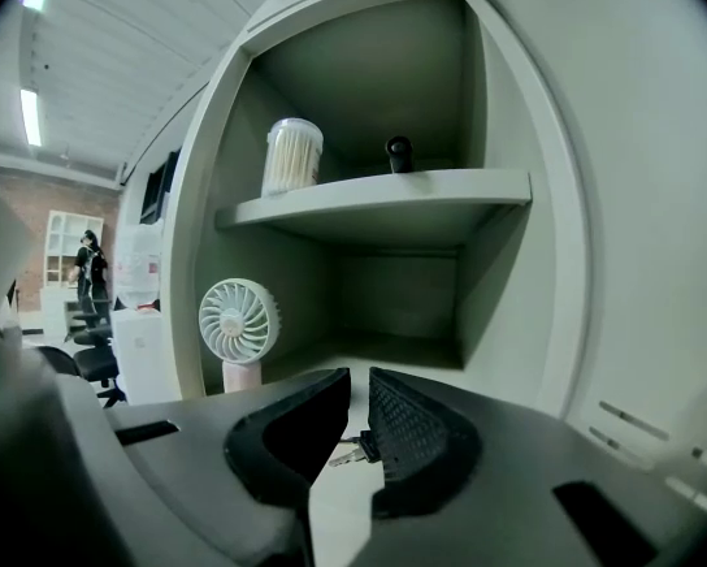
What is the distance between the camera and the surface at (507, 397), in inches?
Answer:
~4.7 inches
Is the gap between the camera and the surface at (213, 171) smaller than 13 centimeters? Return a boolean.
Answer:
False
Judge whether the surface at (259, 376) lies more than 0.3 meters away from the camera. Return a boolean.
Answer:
False
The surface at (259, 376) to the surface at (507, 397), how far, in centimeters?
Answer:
~19.7 centimeters
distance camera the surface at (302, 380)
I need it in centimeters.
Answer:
~9.9 centimeters
